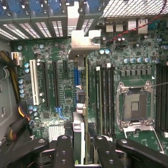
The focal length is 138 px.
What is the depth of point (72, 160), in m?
0.076
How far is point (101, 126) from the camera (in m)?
0.272
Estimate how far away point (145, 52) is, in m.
0.268
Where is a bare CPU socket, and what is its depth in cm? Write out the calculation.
Pixel: (134, 103)
Edges: (133, 86), (135, 125)
Apparent span = sqrt((135 - 133)^2 + (125 - 86)^2) = 39 px
Physical span: about 8.2 cm
Distance = focal length * physical span / apparent span = 138 * 8.2 / 39 = 29.0 cm
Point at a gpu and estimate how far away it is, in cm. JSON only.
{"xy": [78, 127], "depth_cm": 13.4}
